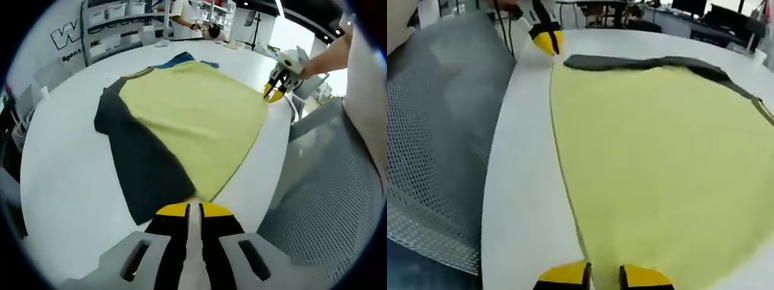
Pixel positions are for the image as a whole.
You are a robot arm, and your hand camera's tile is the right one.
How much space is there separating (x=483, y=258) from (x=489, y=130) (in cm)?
17.0

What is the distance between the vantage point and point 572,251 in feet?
0.413

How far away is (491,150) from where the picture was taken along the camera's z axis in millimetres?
207

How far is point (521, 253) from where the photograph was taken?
12.5 cm

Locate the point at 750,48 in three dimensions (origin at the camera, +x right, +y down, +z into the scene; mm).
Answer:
(2064, -1361, 1609)

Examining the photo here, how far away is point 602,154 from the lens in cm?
19.0

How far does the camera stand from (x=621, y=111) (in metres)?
0.243

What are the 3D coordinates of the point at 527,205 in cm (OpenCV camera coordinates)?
(-4.4, 4.9, 15.5)

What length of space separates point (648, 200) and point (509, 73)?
36.3 cm

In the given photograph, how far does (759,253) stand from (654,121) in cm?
18.7

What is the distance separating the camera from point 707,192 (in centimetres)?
15.2

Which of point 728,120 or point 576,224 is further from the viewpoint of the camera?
point 728,120

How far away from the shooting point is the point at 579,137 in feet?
0.687

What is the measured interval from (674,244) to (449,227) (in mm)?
174

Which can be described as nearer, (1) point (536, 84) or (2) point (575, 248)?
(2) point (575, 248)

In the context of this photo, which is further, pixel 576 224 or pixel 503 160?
pixel 503 160

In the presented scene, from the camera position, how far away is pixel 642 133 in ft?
0.692
